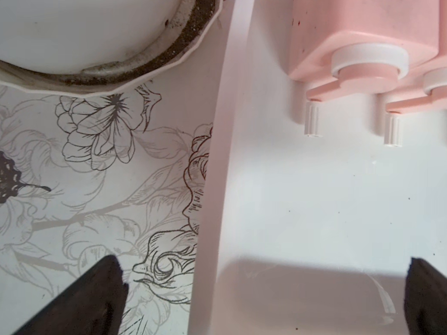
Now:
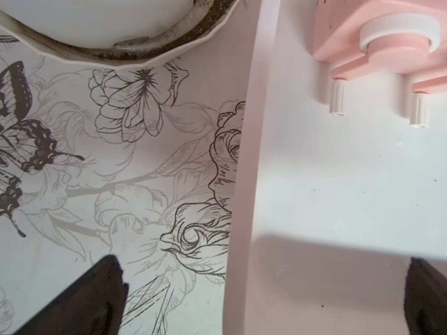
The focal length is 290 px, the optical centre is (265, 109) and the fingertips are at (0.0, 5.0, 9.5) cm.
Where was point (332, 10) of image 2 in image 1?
[305, 34]
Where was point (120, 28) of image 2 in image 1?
[86, 55]
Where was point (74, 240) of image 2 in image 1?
[40, 276]
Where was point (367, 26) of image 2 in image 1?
[338, 53]
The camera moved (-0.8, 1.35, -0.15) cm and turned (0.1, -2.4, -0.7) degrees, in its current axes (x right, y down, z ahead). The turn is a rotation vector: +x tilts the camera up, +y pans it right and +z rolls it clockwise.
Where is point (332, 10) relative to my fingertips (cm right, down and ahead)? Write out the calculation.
Match in image 1: (305, 34)
Lens distortion: small
Without the rotation = (305, 34) rotated by (-0.1, 2.4, 0.7) degrees = (318, 35)
Disparity in y = 35 - 10 = 25 px
Pixels from centre = 35 - 109 = -74 px
Depth = (focal length × move down - pixels from centre × move ahead) / disparity = (290 × 1.35 - (-74) × (-0.15)) / 25 = (391.5 - 11.1) / 25 = 380.4 / 25 = 15.2 cm
Right of the camera ≈ 3.5 cm
Down from the camera ≈ -4.9 cm
Offset = (right, down, depth) - fingertips = (3.5, -4.9, 15.2) - (0.0, 5.0, 9.5) = (3.5, -9.9, 5.7) cm
Would the fingertips close on that exact spot? no
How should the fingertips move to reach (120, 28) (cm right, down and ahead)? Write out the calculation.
Match in image 1: (86, 55)
Lens distortion: small, but non-square pixels can throw off triangulation
Depth by eye ≈ 14.6 cm
Right of the camera ≈ -7.3 cm
Down from the camera ≈ -3.8 cm
Offset = (right, down, depth) - fingertips = (-7.3, -3.8, 14.6) - (0.0, 5.0, 9.5) = (-7.3, -8.8, 5.1) cm
Would the fingertips close on that exact spot? no
